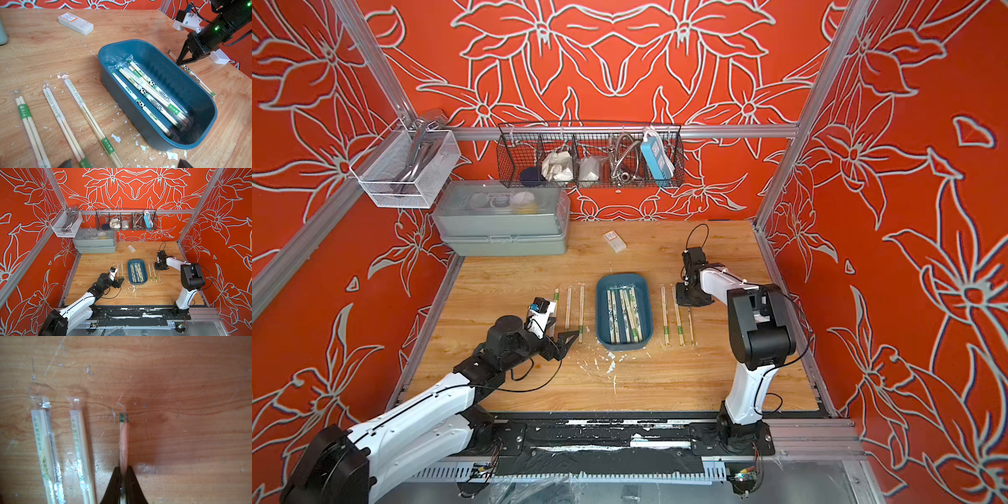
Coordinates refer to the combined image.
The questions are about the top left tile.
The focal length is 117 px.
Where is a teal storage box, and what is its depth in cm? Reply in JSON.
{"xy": [135, 41], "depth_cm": 30.0}
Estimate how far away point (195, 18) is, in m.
0.345
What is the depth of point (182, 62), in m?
0.388
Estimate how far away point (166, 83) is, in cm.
31.1
